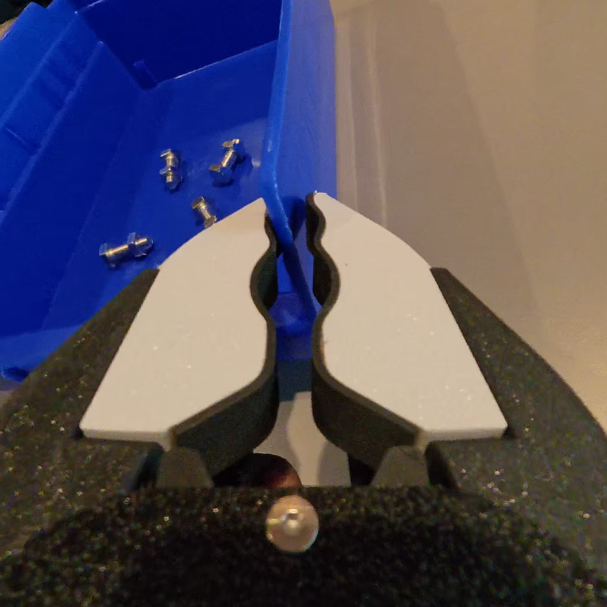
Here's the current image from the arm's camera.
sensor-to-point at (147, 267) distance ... 25.2 cm
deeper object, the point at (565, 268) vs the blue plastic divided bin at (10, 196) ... The blue plastic divided bin at (10, 196)
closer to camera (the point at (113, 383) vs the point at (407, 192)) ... The point at (113, 383)
